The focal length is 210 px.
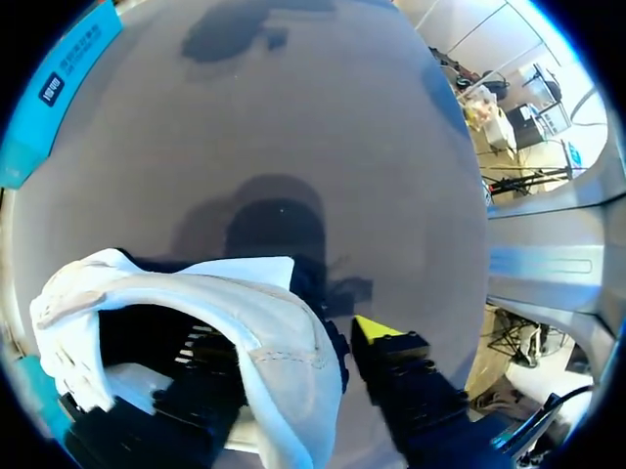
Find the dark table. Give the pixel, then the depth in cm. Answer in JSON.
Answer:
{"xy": [294, 117], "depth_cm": 15.2}

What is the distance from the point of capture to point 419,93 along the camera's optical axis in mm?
179

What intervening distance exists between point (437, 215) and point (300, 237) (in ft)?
0.44

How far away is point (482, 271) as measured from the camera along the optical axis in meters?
0.19

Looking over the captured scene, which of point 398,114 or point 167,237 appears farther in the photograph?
point 398,114

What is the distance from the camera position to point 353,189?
158 millimetres

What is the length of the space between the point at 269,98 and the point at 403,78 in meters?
0.17

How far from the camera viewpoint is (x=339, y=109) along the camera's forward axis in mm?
159

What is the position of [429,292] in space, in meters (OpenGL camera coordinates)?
(0.112, -0.051, -0.169)

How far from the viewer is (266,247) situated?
14.5 cm

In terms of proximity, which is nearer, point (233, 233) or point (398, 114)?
point (233, 233)

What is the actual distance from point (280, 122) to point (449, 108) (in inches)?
8.92

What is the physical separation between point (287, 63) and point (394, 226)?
0.630 ft

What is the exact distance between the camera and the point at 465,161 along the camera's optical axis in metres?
0.19

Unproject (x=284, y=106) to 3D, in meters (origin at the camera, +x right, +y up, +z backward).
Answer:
(-0.024, 0.115, -0.151)

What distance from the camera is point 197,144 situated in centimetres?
13.7

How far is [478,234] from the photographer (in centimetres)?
18.5
